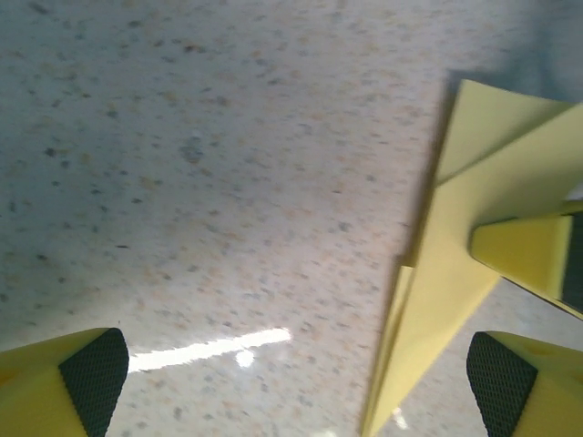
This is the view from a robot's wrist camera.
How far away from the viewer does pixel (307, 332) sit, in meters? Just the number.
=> 0.155
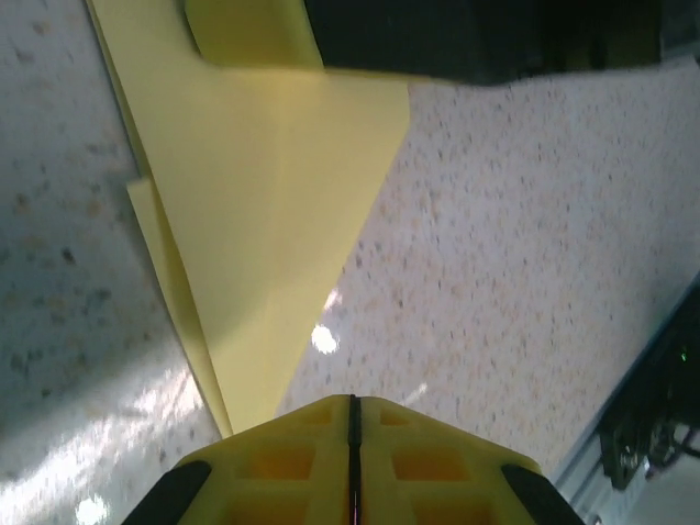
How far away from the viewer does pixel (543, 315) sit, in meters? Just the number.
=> 0.230
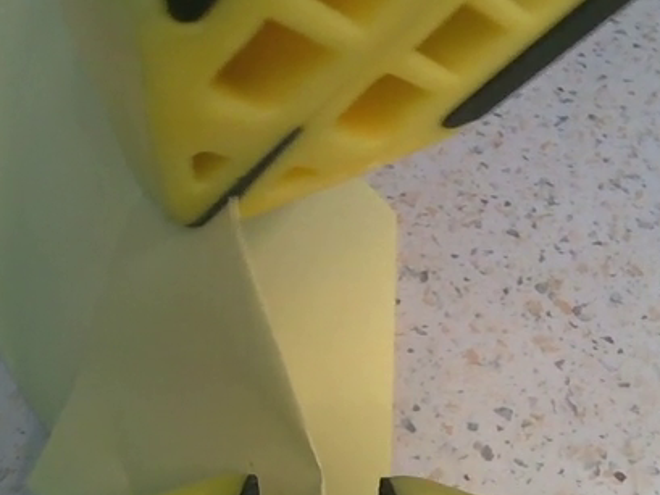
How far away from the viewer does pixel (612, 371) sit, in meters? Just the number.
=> 0.140
